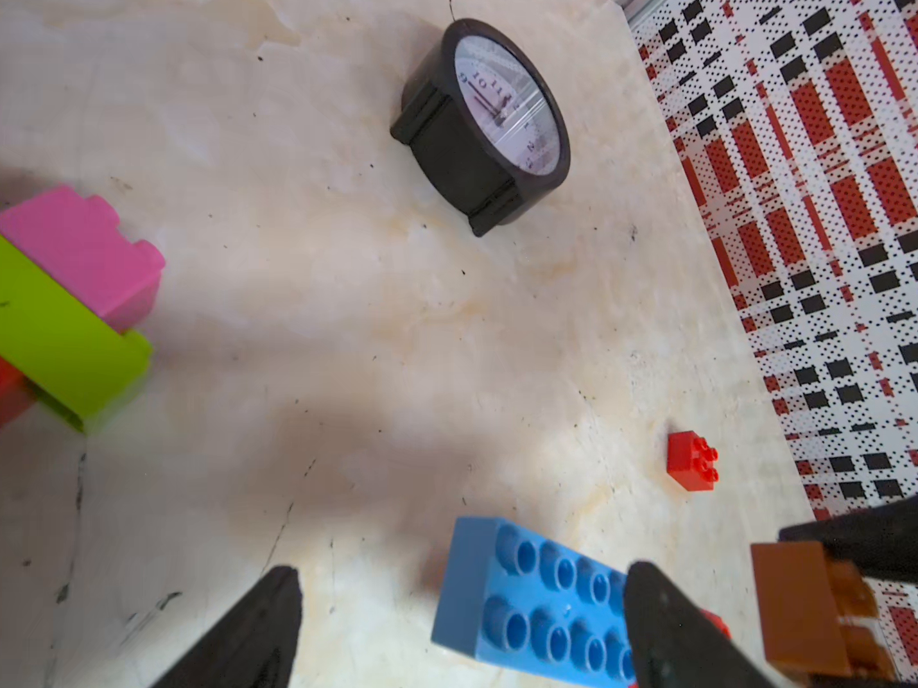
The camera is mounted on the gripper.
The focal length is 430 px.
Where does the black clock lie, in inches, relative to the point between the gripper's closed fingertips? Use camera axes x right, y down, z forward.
(0.6, -5.4, 5.5)
